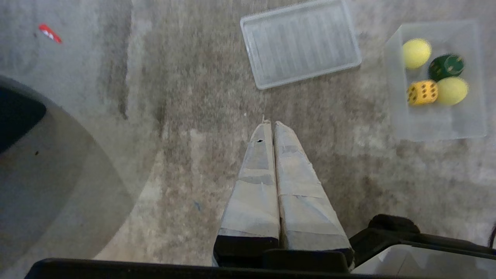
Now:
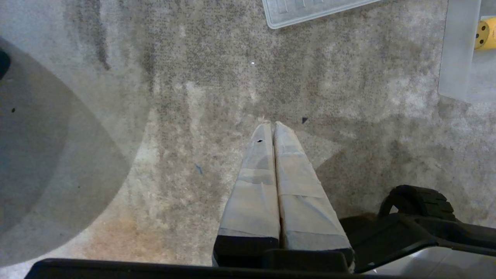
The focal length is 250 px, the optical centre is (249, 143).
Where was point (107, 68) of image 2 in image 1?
[126, 118]
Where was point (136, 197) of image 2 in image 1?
[136, 235]
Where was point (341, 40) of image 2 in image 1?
[313, 97]
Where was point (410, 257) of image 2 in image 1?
[378, 257]
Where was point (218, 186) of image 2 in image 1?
[214, 221]
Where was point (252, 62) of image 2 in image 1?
[245, 114]
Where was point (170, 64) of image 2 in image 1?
[178, 115]
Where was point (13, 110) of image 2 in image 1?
[36, 153]
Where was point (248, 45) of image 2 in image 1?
[241, 101]
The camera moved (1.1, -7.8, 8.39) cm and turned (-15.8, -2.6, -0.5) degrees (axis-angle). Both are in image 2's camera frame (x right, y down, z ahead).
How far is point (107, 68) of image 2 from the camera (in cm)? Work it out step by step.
Match in image 1: (126, 118)
Lens distortion: small
With the camera's turn undone = (126, 118) rotated by (15.8, 2.6, 0.5) degrees = (132, 45)
Disparity in x = 132 - 107 = 25 px
Pixels from centre = 132 - 249 = -117 px
Depth = (focal length · move right - pixels from centre · move ahead) / disparity = (250 · 1.1 - (-117) · 8.39) / 25 = (275 - (-981.63)) / 25 = 1256.63 / 25 = 50.3 cm
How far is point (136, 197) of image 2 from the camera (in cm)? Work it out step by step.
Match in image 1: (136, 235)
Lens distortion: small
With the camera's turn undone = (136, 235) rotated by (15.8, 2.6, 0.5) degrees = (155, 160)
Disparity in y = 160 - 197 = -37 px
Pixels from centre = 160 - 143 = 17 px
Depth = (focal length · move down - pixels from centre · move ahead) / disparity = (250 · (-7.8) - 17 · 8.39) / (-37) = (-1950 - 142.63) / (-37) = -2092.63 / (-37) = 56.6 cm
